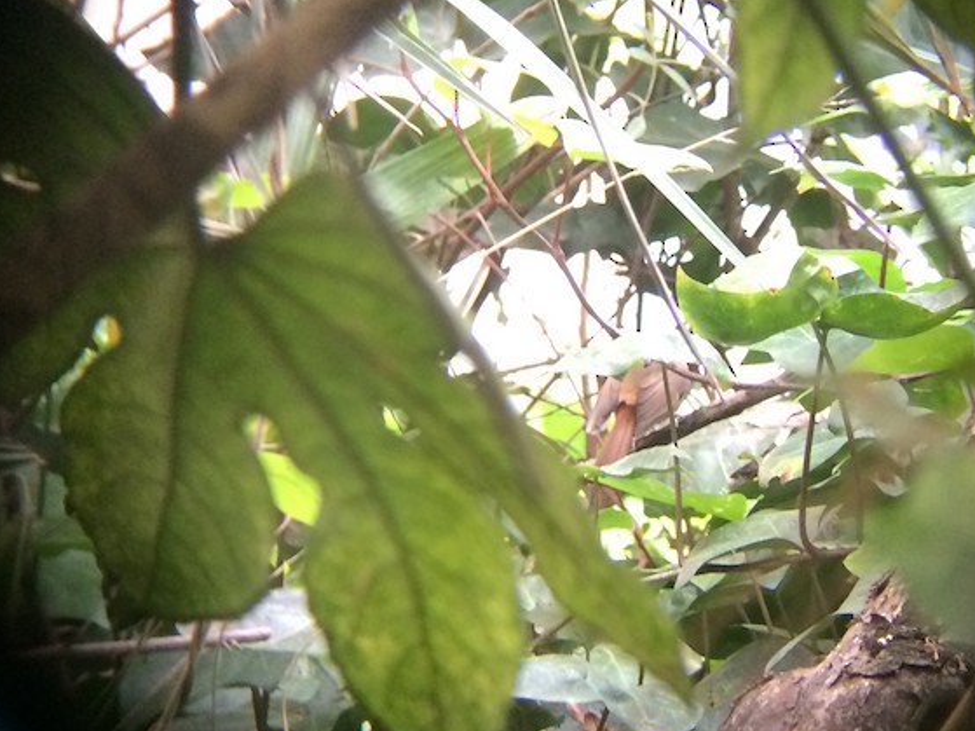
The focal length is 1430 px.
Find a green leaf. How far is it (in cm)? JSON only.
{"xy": [382, 489], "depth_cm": 24.7}
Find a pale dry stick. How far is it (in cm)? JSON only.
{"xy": [325, 42], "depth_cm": 24.4}
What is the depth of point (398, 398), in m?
0.241
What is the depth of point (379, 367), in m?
0.240
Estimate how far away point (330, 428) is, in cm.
24.7
